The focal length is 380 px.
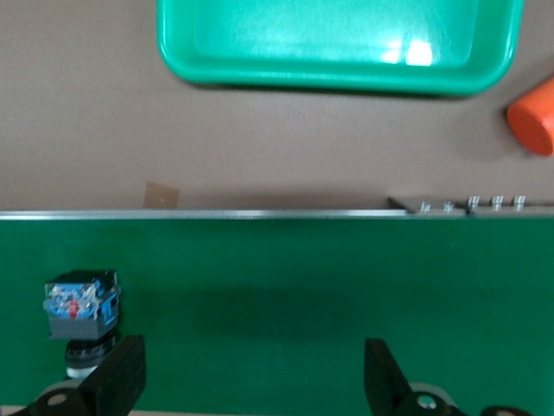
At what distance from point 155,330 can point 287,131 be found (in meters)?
0.179

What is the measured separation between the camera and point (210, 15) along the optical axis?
288mm

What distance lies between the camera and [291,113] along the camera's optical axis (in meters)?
0.297

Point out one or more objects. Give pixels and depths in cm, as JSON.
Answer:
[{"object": "green tray", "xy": [338, 36], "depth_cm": 28.2}, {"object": "green-capped button", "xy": [82, 312], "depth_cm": 23.7}]

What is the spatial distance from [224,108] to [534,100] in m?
0.224

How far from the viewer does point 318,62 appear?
284mm

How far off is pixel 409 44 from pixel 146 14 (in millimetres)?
204

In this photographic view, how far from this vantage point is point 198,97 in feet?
0.988

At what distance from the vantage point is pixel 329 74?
0.267m

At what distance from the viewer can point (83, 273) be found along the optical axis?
0.254 m

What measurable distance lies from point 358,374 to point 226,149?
196mm

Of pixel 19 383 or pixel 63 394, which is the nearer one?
pixel 63 394

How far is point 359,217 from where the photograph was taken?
236mm

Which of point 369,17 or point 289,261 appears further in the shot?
point 369,17

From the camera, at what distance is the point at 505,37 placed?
0.835ft

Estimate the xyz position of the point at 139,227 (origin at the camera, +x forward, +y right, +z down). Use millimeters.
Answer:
(250, -91, 13)

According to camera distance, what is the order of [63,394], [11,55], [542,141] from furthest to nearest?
[11,55], [542,141], [63,394]

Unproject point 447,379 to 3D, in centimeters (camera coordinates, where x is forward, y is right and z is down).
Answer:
(25.1, 11.6, 11.7)
